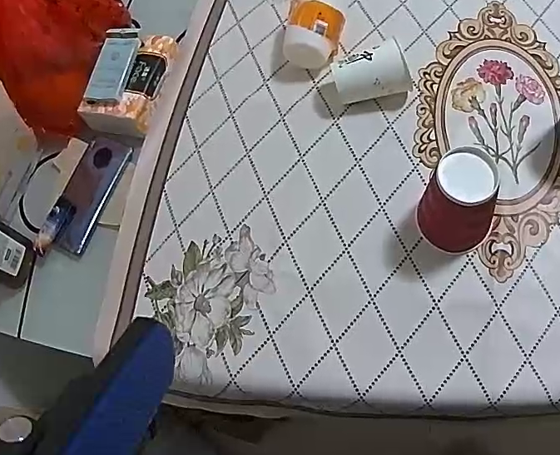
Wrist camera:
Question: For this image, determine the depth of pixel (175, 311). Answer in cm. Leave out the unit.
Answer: 58.6

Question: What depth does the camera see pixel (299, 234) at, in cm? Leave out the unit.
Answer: 59.0

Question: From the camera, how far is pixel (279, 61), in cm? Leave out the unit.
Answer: 68.6

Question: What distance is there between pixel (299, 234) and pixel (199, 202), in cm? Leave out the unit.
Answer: 13.5

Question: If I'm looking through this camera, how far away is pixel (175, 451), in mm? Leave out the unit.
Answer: 1098

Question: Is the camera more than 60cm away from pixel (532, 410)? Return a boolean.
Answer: False

